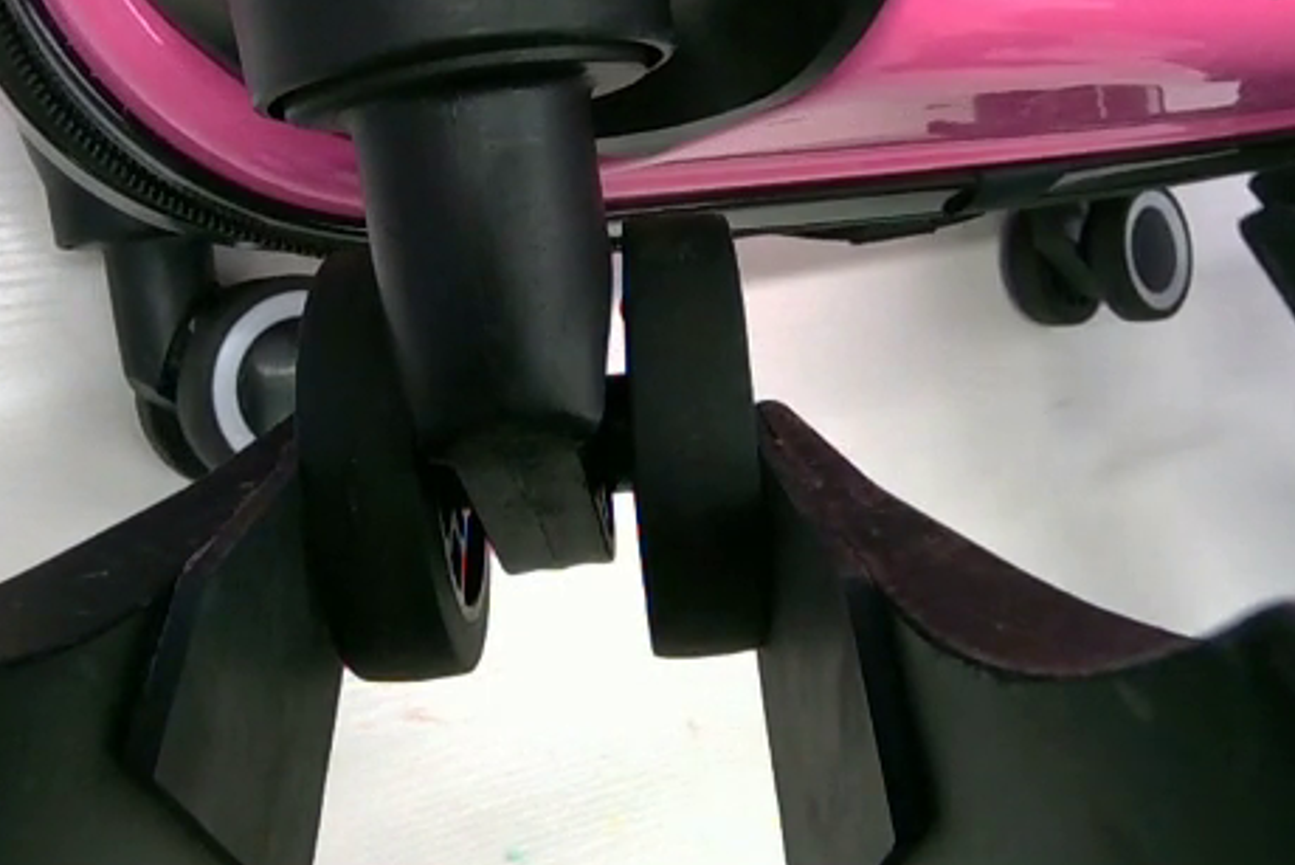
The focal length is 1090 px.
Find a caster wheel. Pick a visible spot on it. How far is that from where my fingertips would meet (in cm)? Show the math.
Where the fingertips would meet: at (534, 419), depth ≈ 14.9 cm
Caster wheel: at (693, 446), depth ≈ 11.3 cm
Forward = object depth − fingertip depth = 11.3 − 14.9 = -3.6 cm
Right of the fingertips ≈ 1.8 cm
Down from the fingertips ≈ -0.1 cm
Straight-line distance = √(forward² + right² + down²) = √((-3.6)² + 1.8² + (-0.1)²) = 4.0 cm
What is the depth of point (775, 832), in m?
0.379
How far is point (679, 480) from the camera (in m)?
0.112
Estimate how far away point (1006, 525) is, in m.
0.442
